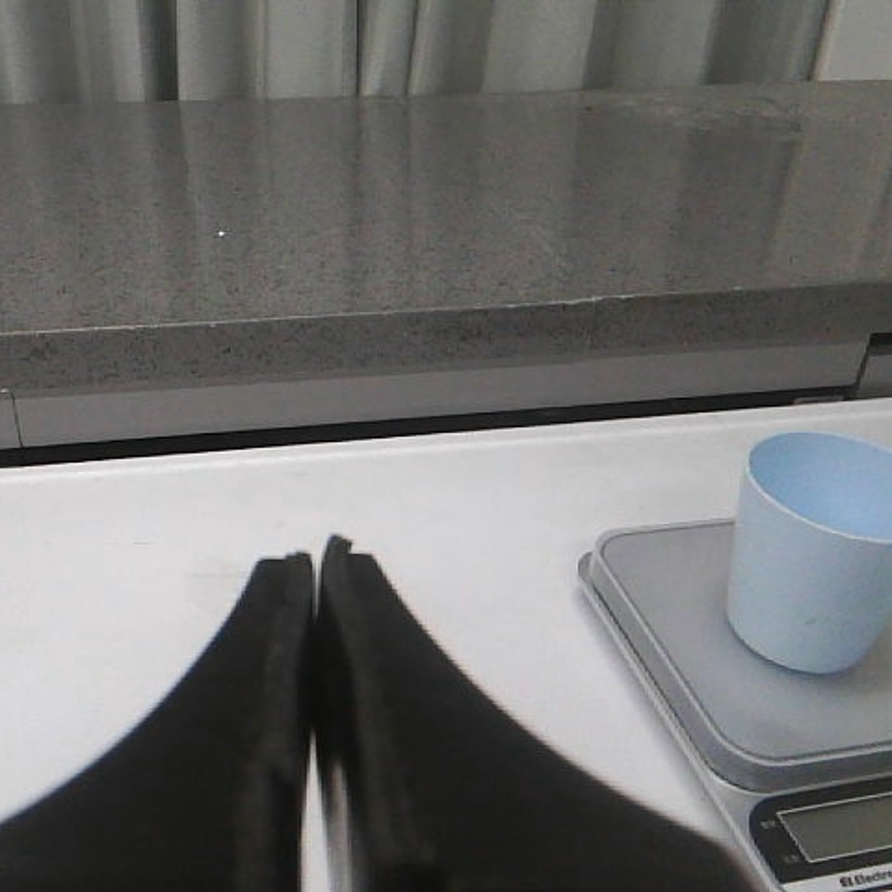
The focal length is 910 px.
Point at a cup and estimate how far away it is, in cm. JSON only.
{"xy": [818, 565], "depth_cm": 35.3}
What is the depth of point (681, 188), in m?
0.79
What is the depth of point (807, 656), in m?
0.39
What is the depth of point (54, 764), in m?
0.39
